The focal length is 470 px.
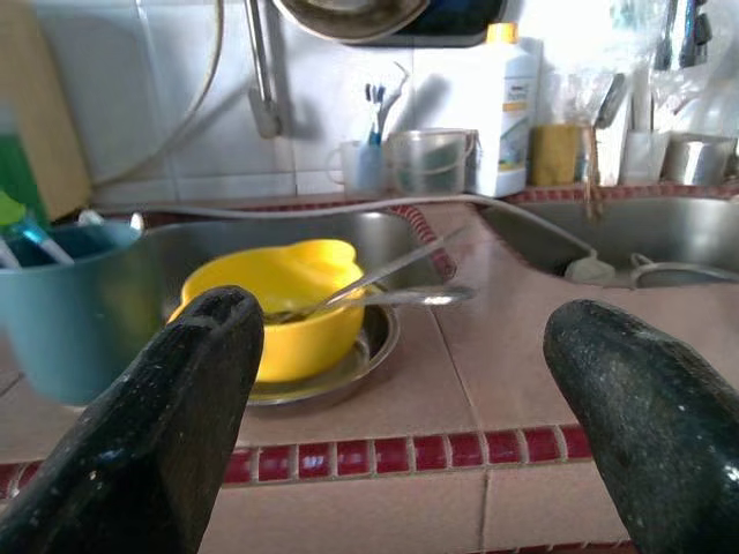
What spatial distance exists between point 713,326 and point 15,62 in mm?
757

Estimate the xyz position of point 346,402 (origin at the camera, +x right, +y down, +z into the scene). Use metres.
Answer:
(-0.015, 0.075, 0.274)

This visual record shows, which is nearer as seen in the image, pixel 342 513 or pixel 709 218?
pixel 342 513

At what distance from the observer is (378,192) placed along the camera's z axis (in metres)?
0.69

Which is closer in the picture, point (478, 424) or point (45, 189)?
point (478, 424)

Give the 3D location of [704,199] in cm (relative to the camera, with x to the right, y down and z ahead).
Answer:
(49.5, -11.2, 68.8)

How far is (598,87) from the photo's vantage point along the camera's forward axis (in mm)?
634

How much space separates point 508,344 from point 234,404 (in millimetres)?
267

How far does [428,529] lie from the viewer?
0.25 metres

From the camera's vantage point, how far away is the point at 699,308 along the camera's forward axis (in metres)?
0.36

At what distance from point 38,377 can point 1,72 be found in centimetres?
44.6

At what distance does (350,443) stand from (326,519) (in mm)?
41

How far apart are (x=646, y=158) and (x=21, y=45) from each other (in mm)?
863

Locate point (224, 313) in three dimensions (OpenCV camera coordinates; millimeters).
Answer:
(-27, 7, 86)

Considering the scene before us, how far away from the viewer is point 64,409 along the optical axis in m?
0.28

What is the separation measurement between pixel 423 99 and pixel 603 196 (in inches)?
12.26

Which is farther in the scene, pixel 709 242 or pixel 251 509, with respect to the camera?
pixel 709 242

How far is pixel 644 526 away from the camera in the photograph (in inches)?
2.79

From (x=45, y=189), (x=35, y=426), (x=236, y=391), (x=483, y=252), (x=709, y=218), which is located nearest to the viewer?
(x=236, y=391)

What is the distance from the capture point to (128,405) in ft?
0.20

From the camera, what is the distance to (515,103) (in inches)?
24.87

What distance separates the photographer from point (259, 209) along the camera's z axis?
0.68 metres

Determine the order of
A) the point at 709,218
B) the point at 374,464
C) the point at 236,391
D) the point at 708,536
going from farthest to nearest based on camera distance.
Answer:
the point at 709,218 → the point at 374,464 → the point at 236,391 → the point at 708,536
